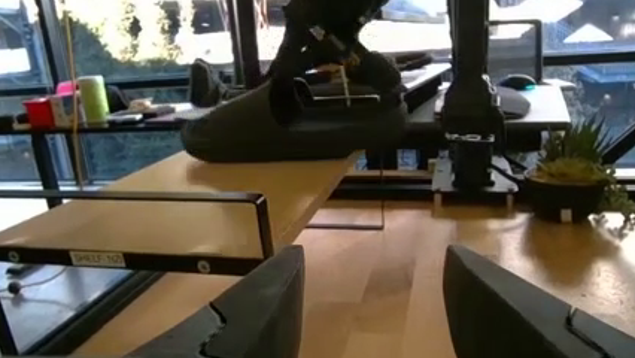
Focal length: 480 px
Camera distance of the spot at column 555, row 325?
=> 0.066 meters
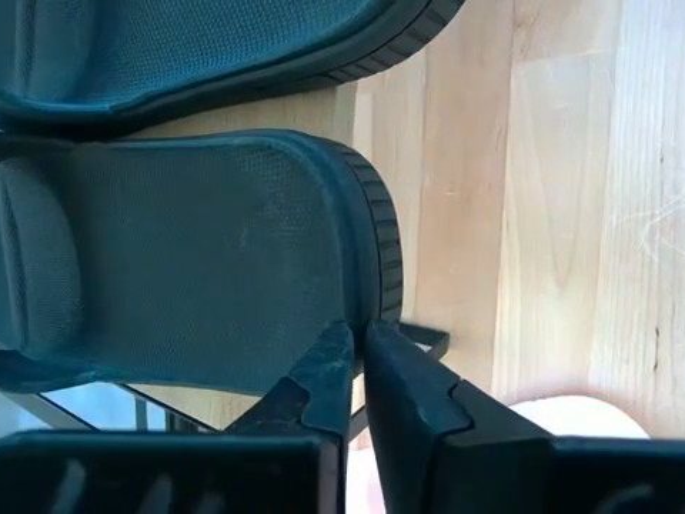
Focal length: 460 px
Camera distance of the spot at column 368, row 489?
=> 0.256 meters
